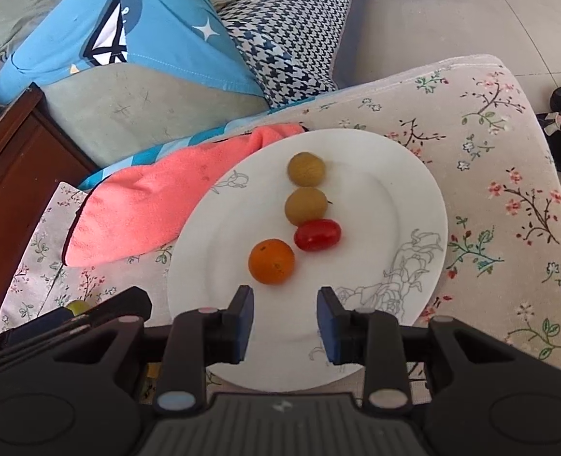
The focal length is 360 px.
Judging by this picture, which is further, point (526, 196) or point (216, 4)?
point (216, 4)

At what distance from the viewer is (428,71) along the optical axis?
0.303m

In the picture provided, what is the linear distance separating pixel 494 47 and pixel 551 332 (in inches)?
35.70

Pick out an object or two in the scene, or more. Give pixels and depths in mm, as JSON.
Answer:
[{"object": "white plate", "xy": [403, 195], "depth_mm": 232}, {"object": "red cherry tomato", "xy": [317, 235], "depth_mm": 232}, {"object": "pink towel", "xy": [151, 204], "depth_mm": 338}, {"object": "longan", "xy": [305, 206], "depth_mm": 244}, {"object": "blue printed cover", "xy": [161, 25], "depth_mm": 323}]

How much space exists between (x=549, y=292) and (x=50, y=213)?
22.38 inches

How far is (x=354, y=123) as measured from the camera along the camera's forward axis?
31.3 cm

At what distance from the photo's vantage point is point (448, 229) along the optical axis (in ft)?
0.705

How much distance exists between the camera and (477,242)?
20.0cm

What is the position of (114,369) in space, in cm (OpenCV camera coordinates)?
(-3.4, 2.9, 6.5)

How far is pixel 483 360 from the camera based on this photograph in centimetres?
7.0

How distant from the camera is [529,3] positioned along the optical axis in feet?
2.561

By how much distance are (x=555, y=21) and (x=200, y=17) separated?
1.035 meters

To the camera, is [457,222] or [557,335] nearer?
[557,335]

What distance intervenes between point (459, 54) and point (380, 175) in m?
0.791

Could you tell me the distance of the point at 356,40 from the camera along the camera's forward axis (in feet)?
2.817

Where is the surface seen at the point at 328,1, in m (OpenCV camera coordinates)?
(0.110, -0.515, 0.702)

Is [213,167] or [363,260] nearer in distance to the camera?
[363,260]

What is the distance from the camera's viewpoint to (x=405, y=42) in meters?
0.920
